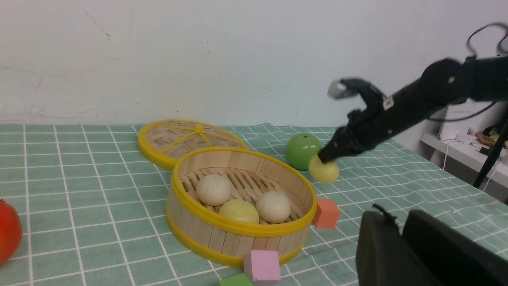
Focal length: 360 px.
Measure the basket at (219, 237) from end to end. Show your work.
Real size ≈ 19.8 cm
Endpoints: (171, 188), (309, 228)
Apparent size = √((309 - 171)² + (228 - 188)²) = 144 px
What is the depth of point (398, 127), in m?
0.541
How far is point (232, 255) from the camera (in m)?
0.457
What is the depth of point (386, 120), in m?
0.545
